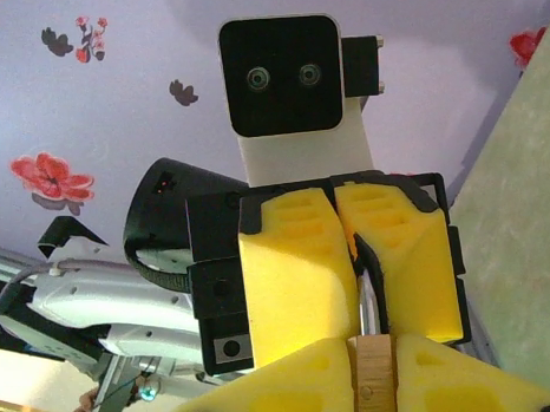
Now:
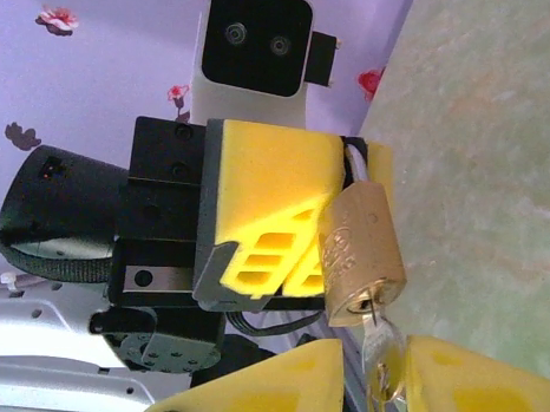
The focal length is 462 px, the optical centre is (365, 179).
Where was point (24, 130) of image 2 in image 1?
[184, 87]
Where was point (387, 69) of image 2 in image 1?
[548, 33]
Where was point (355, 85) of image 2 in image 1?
[505, 48]
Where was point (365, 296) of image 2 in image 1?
moved
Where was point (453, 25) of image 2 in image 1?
out of view
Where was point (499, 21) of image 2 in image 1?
out of view
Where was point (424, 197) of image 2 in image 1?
out of view
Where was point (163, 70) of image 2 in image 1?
hidden
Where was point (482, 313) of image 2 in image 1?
out of view
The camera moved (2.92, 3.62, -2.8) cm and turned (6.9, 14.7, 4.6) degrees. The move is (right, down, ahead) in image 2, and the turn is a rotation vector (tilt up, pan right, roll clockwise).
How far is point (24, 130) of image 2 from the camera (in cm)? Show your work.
Same point in image 1: (184, 87)
Lens distortion: too large to triangulate
Depth by eye ≈ 61.0 cm
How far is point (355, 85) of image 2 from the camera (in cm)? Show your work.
Same point in image 1: (505, 48)
Lens distortion: small
Corrected for the turn = (505, 48) rotated by (-6.9, -14.7, -4.6) degrees = (372, 105)
Parallax in y = 105 - 85 = 20 px
Pixels from centre = 105 - 179 = -74 px
Depth = (focal length * move down - pixels from centre * move ahead) / parallax = (462 * 3.62 - (-74) * (-2.8)) / 20 = (1672.44 - 207.2) / 20 = 1465.24 / 20 = 73.3 cm
